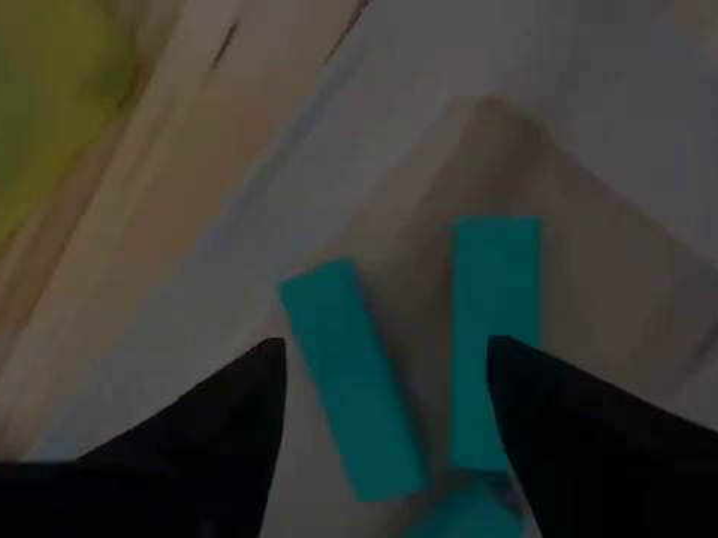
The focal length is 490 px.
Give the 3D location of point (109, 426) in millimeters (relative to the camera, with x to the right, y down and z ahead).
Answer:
(-99, 63, 188)

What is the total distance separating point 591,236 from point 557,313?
0.084 feet

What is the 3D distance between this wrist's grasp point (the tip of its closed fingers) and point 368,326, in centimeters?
3.9

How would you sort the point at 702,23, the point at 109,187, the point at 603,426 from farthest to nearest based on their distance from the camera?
the point at 109,187 > the point at 702,23 > the point at 603,426

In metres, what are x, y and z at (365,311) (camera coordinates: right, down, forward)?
(0.002, 0.013, 0.151)

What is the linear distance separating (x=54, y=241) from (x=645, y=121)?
215 mm

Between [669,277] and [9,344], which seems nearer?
[669,277]

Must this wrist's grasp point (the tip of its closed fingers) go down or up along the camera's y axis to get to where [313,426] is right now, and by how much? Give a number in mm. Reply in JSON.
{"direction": "down", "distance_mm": 33}

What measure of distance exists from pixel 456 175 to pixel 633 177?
0.170 feet

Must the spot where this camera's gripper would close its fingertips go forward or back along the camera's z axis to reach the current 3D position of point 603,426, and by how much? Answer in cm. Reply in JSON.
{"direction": "back", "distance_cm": 4.3}

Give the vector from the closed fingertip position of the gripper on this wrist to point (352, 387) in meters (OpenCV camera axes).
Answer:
(-0.009, 0.017, 0.040)

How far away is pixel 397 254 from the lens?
6.40 inches

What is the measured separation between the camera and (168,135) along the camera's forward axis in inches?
7.03

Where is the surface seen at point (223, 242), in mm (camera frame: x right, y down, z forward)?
(-50, -10, 175)

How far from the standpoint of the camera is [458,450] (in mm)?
146

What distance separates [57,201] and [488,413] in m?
0.180

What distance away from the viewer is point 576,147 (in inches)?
5.91

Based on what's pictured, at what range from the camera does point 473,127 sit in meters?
0.156

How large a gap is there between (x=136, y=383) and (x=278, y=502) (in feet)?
0.238

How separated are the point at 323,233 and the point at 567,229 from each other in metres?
0.078

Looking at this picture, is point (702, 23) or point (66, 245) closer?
point (702, 23)

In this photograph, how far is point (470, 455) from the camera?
0.145 meters

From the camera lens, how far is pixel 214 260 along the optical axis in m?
0.176

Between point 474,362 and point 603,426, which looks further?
point 474,362

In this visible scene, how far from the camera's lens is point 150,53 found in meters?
0.179

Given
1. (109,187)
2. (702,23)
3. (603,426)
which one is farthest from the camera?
(109,187)

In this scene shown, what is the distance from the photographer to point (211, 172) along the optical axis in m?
0.176
